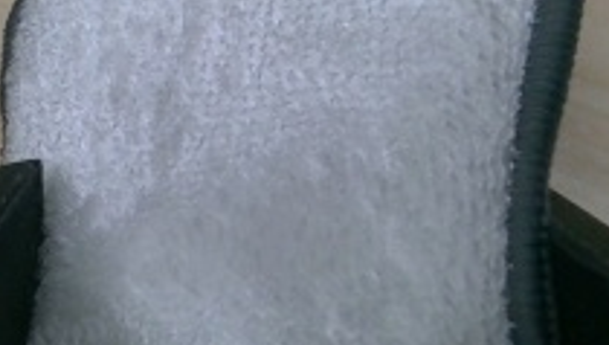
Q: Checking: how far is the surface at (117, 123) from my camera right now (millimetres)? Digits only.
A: 93
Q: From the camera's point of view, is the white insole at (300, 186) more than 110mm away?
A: No
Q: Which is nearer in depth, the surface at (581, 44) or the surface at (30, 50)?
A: surface at (30, 50)
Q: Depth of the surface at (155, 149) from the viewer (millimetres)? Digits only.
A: 91
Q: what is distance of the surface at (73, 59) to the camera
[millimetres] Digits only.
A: 96
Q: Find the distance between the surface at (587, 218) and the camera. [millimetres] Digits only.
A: 86
